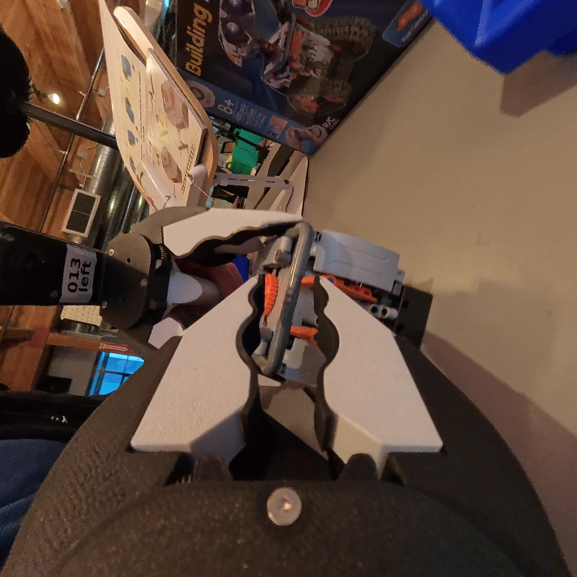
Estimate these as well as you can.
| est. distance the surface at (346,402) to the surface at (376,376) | 1.3 centimeters |
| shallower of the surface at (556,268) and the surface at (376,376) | the surface at (376,376) |
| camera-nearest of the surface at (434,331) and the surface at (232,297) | the surface at (232,297) |
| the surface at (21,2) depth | 342.3 centimeters |
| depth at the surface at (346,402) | 7.1 centimeters |
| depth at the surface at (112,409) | 6.8 centimeters |
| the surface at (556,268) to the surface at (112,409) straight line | 18.3 centimeters |
